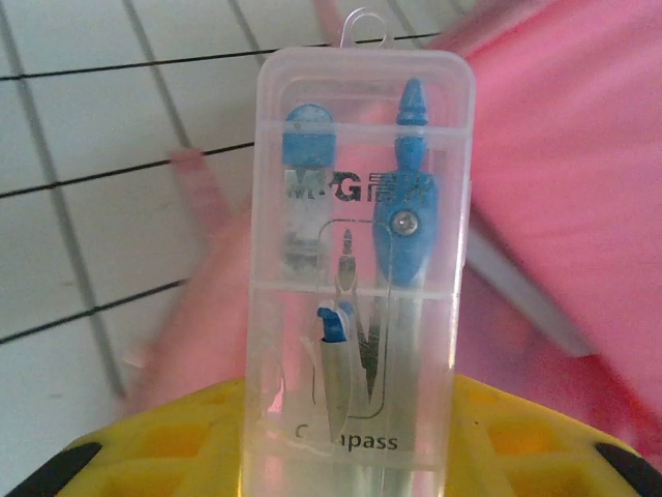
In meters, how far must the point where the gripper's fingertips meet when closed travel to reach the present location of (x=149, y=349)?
0.219

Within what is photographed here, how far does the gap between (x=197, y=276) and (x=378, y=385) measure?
0.802ft

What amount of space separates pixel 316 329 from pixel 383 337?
1.3 centimetres

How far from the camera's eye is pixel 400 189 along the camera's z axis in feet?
0.248

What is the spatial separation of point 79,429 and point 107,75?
0.275m

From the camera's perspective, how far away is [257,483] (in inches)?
3.02

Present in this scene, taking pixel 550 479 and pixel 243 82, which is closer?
pixel 550 479

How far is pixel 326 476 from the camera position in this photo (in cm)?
7.7

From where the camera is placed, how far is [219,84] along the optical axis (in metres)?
0.372

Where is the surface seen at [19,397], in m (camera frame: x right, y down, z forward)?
(-0.185, 0.087, 0.241)

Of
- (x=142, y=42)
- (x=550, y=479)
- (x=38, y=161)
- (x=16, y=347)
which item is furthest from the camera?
(x=142, y=42)

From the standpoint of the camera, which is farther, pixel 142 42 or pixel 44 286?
pixel 142 42

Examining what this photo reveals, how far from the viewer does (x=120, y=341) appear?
10.61 inches

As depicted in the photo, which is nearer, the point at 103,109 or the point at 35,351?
the point at 35,351

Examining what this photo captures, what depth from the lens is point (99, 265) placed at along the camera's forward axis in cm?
28.3

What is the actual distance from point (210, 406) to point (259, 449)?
0.041 ft

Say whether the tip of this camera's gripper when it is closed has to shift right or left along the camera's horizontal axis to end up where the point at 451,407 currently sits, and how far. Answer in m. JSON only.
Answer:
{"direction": "right", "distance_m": 0.021}

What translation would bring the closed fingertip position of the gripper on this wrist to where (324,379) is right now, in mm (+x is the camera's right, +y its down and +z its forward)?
(-2, -10, -17)

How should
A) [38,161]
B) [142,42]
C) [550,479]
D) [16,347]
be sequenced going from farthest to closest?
[142,42] → [38,161] → [16,347] → [550,479]

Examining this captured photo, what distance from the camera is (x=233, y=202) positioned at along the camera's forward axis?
13.09 inches

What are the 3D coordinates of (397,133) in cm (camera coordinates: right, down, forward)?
(1.3, -2.2, 7.5)

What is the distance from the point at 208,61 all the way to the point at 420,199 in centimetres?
36.8

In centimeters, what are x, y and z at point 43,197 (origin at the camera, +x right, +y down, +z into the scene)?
(-20.3, -3.8, 28.9)

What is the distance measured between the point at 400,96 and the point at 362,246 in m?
0.028

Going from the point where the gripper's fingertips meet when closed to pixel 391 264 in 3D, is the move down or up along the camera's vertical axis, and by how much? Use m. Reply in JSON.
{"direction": "up", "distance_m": 0.032}

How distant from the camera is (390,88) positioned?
0.075 meters

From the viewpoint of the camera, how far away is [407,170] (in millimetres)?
75
